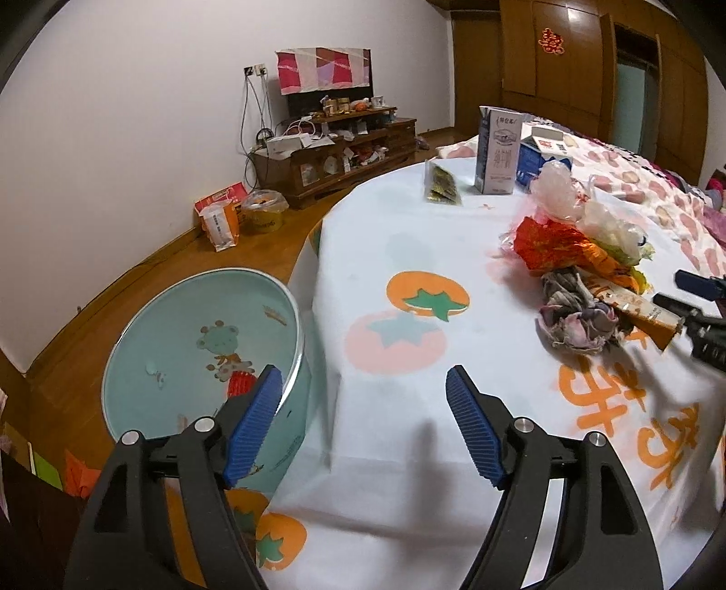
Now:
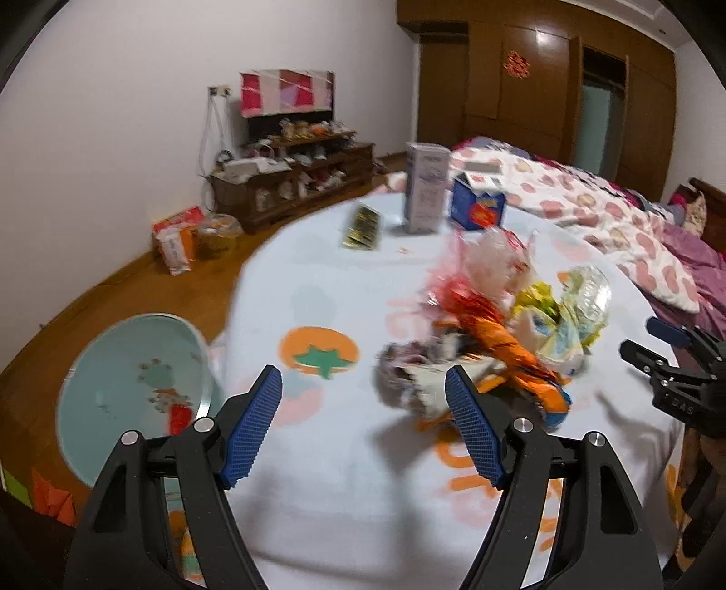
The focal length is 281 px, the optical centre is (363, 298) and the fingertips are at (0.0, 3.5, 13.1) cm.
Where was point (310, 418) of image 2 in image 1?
[436, 362]
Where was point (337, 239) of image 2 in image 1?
[420, 192]
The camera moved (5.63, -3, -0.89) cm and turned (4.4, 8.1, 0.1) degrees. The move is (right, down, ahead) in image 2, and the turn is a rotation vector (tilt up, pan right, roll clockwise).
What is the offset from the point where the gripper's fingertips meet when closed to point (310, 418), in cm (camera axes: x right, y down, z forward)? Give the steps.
Match in image 1: (436, 362)
Lens distortion: too large to triangulate
Depth by eye ≈ 17.4 cm
Right of the camera ≈ -3.5 cm
Down from the camera ≈ 8.1 cm
From the fingertips = (right, down, depth) - fingertips = (-3.5, 8.1, 17.4) - (0.0, 3.5, 13.1) = (-3.5, 4.6, 4.3) cm
Between the fingers? no
